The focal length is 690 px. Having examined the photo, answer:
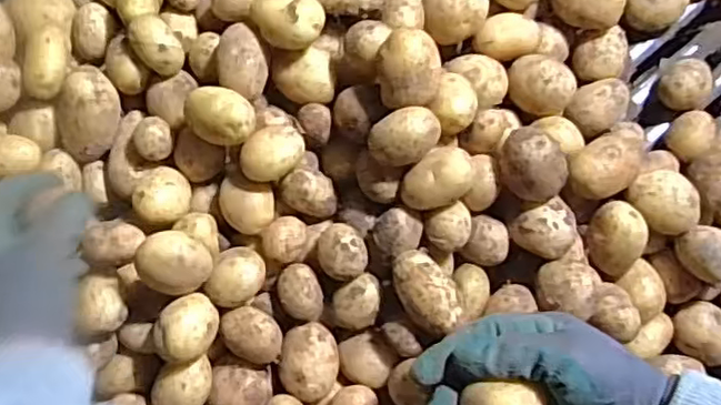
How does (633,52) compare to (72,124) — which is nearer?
(72,124)

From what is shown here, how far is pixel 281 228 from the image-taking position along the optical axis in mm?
498

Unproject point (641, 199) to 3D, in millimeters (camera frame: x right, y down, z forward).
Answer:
(202, -1, 517)

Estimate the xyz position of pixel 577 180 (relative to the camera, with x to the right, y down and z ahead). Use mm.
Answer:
(151, -14, 498)

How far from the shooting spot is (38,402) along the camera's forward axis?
1.146ft

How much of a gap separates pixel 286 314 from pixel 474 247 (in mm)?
149

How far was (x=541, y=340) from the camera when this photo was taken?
419mm

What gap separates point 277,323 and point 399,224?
117 mm

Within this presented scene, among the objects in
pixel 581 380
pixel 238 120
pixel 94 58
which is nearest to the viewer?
pixel 581 380

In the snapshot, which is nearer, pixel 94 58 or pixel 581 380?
pixel 581 380

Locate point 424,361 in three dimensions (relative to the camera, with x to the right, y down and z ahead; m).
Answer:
(0.041, 0.104, 0.446)

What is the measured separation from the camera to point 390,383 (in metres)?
0.49

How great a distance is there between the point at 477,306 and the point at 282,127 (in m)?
0.19

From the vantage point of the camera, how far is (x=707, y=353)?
1.731ft

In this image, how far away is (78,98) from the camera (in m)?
0.51

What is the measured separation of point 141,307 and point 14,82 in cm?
20.1

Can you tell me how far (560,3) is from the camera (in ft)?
1.79

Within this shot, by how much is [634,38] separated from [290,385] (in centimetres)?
39.6

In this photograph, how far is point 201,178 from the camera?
528 mm

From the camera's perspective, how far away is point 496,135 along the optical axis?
19.62 inches

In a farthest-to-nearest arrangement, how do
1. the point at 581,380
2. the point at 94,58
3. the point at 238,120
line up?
the point at 94,58 → the point at 238,120 → the point at 581,380

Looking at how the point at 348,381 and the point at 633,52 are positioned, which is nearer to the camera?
the point at 348,381

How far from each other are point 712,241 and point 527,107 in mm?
162
